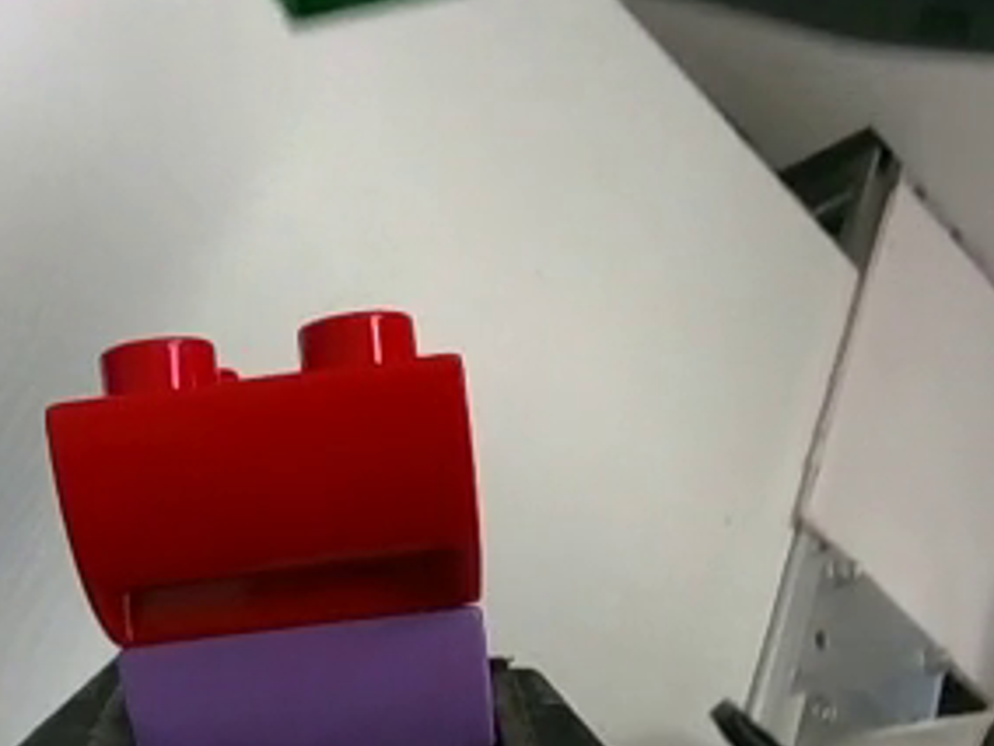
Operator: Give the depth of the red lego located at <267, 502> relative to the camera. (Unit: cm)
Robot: 11.9 cm
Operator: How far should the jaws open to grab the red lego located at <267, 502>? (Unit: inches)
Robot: 0.9 in
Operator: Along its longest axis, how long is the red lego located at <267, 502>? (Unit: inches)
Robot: 1.4 in
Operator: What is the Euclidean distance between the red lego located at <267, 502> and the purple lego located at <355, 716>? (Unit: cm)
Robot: 2.1 cm
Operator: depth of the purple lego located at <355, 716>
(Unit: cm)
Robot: 12.4 cm
